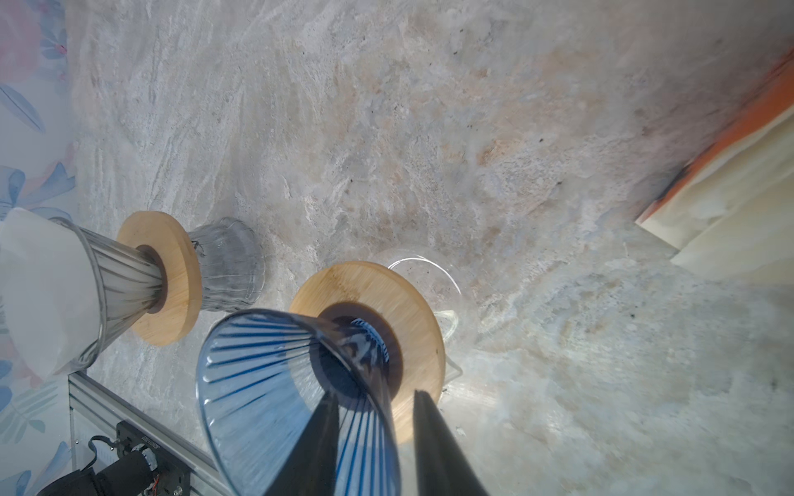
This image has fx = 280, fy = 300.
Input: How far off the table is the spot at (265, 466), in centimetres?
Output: 16.5 centimetres
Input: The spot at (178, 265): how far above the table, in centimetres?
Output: 10.7 centimetres
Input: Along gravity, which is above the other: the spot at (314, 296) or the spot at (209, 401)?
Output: The spot at (209, 401)
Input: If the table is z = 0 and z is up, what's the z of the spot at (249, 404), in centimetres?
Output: 16.2 centimetres
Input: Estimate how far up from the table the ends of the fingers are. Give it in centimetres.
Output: 17.4 centimetres
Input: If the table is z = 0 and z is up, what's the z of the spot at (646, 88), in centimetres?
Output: 0.0 centimetres
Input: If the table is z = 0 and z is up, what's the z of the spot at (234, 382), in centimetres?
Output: 16.7 centimetres
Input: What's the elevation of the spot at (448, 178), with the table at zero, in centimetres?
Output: 0.0 centimetres
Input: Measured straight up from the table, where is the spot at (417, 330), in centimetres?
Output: 12.2 centimetres
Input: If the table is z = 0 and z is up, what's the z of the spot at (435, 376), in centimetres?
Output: 12.1 centimetres
